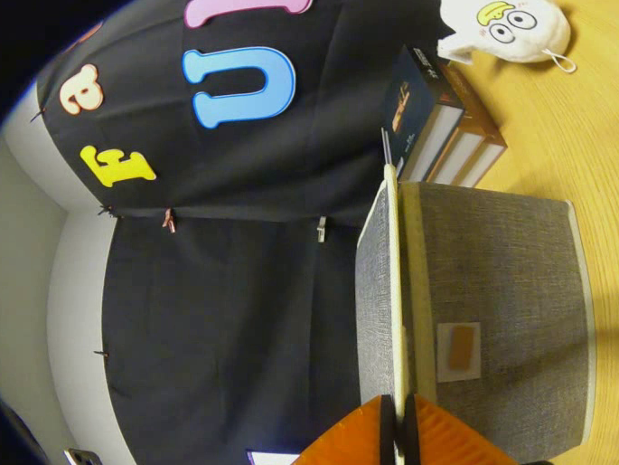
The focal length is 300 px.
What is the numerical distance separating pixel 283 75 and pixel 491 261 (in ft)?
2.38

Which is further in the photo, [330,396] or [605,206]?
[330,396]

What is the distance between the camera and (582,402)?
0.12m

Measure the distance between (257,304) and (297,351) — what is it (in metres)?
0.26

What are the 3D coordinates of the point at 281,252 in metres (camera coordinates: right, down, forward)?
(-0.117, 0.092, 1.216)

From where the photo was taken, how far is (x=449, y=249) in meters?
0.17

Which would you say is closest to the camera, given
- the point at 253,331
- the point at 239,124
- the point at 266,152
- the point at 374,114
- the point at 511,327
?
the point at 511,327

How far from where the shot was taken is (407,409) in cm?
10.5

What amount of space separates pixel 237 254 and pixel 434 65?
1072mm

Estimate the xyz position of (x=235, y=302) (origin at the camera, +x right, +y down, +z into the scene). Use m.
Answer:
(-0.312, 0.305, 1.151)

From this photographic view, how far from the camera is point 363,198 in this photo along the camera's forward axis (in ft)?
3.66

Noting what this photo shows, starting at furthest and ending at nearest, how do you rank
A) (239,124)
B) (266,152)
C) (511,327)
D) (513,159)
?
(266,152) > (239,124) > (513,159) > (511,327)

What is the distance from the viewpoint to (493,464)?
0.05 metres

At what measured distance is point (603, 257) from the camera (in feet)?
0.51

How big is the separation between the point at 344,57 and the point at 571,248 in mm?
660

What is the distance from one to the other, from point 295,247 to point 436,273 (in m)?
1.06

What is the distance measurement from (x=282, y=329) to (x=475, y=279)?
40.31 inches

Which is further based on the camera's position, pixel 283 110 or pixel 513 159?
pixel 283 110

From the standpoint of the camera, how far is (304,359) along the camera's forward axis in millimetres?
1023

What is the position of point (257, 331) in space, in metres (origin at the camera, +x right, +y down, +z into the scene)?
(-0.219, 0.424, 1.091)

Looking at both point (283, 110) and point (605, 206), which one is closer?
point (605, 206)

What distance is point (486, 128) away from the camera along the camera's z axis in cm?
31.2

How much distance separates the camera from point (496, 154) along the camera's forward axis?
31.6cm
